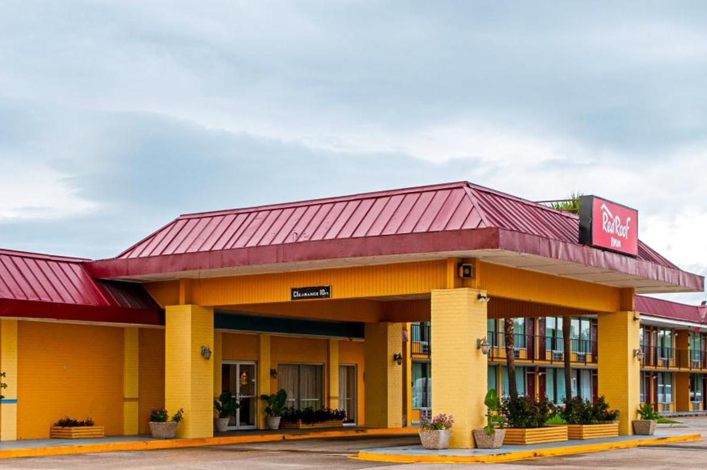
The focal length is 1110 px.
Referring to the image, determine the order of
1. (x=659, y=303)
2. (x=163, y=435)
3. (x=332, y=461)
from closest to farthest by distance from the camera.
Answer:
(x=332, y=461)
(x=163, y=435)
(x=659, y=303)

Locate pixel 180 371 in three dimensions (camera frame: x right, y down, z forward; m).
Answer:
(-4.33, 3.42, 27.70)

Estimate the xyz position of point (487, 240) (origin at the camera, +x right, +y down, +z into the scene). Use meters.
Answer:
(2.59, 0.11, 21.94)

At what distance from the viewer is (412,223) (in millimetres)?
23650

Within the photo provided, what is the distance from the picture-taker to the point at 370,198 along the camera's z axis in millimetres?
25270

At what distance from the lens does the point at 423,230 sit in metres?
23.2

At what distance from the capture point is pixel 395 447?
79.7ft

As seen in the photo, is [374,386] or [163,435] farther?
[374,386]

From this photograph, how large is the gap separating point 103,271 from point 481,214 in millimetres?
10564

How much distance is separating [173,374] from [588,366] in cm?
3387

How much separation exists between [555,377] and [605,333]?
23.2 m

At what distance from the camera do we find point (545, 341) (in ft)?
170

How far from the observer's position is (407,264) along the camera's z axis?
80.5 feet

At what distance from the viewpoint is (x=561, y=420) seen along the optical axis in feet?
91.1

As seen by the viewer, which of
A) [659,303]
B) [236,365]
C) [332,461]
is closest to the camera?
[332,461]

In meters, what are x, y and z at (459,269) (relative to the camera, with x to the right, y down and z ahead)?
(2.23, 0.74, 23.64)

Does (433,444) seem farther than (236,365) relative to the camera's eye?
No

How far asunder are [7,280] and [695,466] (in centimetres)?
1558

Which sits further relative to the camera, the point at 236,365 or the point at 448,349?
the point at 236,365

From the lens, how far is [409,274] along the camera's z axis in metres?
24.5

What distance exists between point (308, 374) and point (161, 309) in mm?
7950

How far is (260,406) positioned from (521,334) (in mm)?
19907

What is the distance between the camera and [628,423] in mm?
31153
